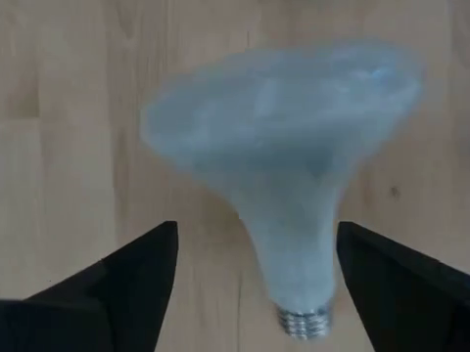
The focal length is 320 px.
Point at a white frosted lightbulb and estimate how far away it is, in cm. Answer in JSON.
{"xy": [287, 127], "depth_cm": 15.3}
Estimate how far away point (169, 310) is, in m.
0.167
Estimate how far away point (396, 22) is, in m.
0.150
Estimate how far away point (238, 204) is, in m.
0.161
